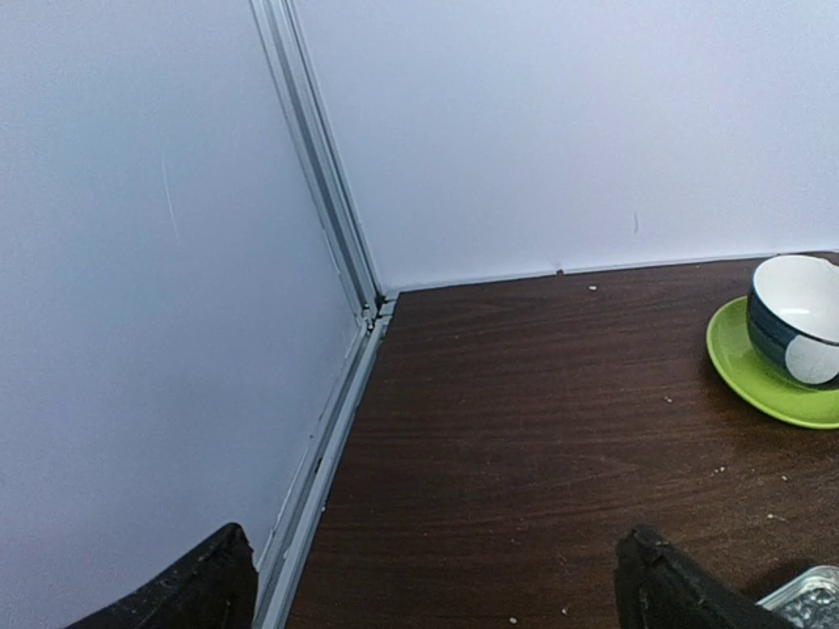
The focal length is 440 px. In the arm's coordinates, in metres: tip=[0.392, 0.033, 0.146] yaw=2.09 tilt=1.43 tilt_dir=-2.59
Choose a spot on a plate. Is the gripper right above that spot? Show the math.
Plate: pixel (796, 405)
Going straight down, the gripper lands: below the picture
Offset right in the picture ≈ 0.225 m
Offset up in the picture ≈ 0.114 m
Picture right, in the arm's axes = (cos(yaw), sin(yaw)) = (cos(2.09), sin(2.09)) = (-0.496, 0.868)
Picture up, in the arm's axes = (-sin(yaw), cos(yaw)) = (-0.868, -0.496)
Move = offset right × picture right + offset up × picture up = 0.225 × (-0.496, 0.868) + 0.114 × (-0.868, -0.496) = (-0.211, 0.139) m
New position = tip + move = (0.392, 0.033) + (-0.211, 0.139) = (0.181, 0.172) m
Distance to move = √((-0.211)² + 0.139²) = 0.253 m
Lined up (within 0.02 m)? 0.253 ≥ 0.02, so no
